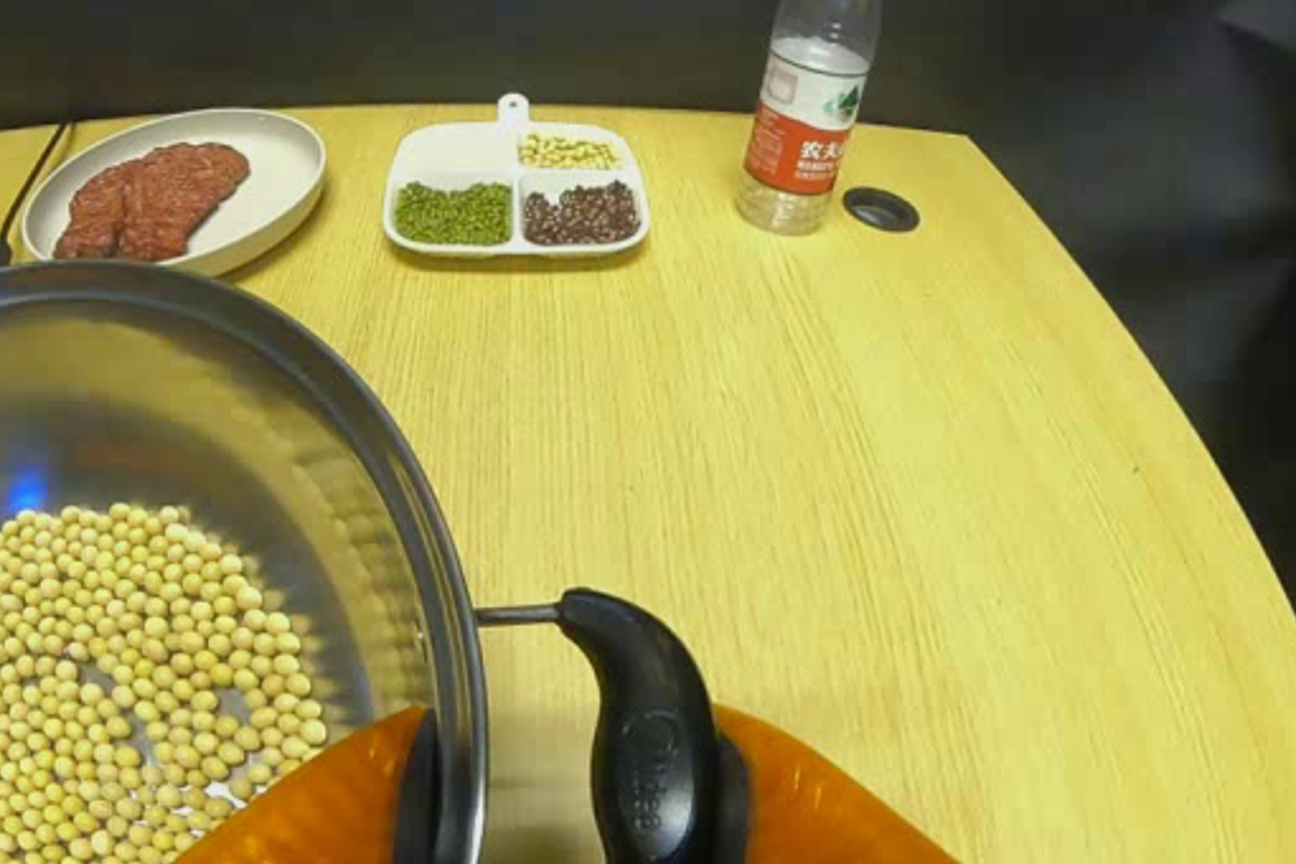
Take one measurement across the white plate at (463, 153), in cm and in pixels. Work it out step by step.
Actual size: about 16.1 cm
Edge pixels: (390, 176), (641, 176)
Apparent size = 641 - 390 = 251 px
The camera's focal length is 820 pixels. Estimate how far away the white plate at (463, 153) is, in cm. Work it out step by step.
Depth = focal length * actual size / apparent size = 820 * 16.1 / 251 = 52.6 cm
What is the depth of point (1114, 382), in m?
0.399
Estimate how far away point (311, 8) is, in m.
0.533
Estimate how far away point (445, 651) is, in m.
0.132
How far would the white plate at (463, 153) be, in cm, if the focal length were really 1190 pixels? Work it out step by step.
Depth = focal length * actual size / apparent size = 1190 * 16.1 / 251 = 76.3 cm
